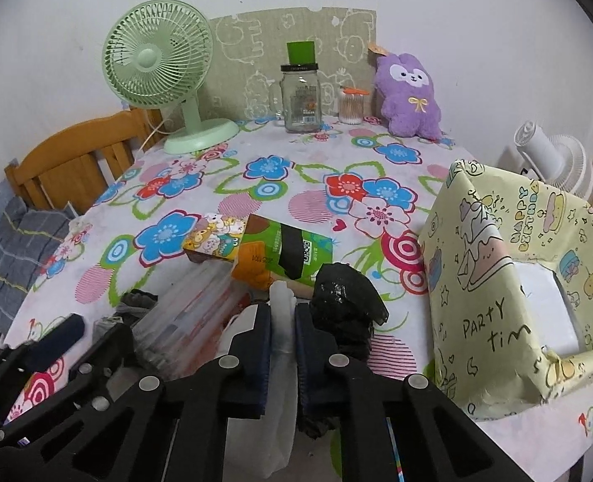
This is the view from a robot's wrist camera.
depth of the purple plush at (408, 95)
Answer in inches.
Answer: 16.3in
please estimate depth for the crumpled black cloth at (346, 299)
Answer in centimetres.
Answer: 13.8cm
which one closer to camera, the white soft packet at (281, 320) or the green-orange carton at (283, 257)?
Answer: the white soft packet
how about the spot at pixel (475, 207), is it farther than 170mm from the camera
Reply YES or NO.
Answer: NO
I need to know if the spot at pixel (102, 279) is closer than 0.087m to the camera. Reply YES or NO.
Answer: NO
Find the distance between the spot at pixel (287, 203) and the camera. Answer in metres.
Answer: 0.291m
